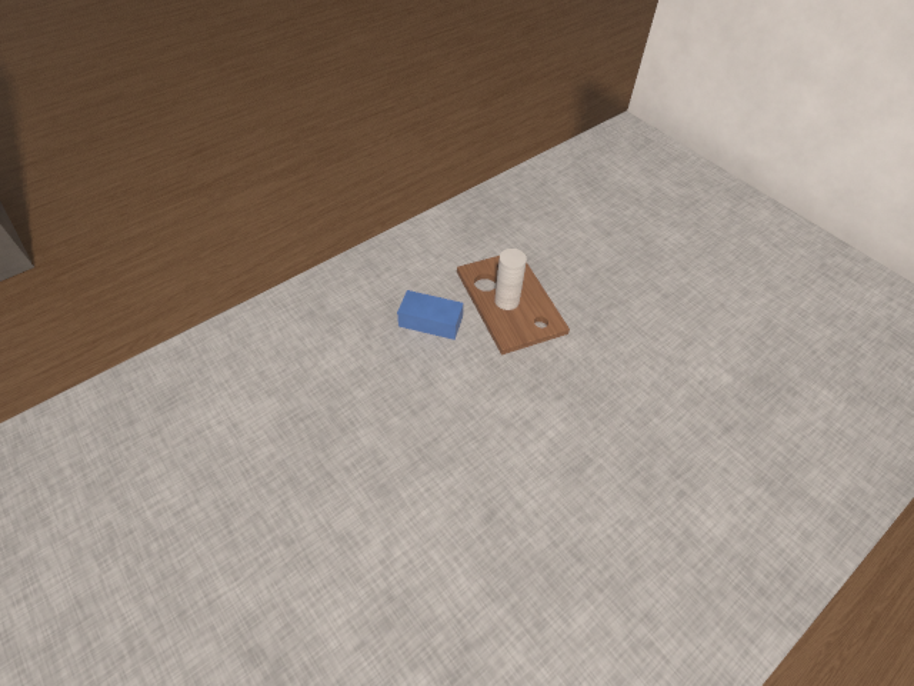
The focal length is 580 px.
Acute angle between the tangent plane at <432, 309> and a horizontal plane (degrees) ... 0
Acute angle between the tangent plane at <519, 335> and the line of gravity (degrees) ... 89
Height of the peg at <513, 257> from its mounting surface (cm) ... 7
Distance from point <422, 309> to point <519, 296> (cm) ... 11
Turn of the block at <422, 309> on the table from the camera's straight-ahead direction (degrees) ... 76
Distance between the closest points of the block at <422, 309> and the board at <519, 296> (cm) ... 2
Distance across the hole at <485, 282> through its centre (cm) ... 3
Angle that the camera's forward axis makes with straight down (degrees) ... 37
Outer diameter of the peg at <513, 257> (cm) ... 3
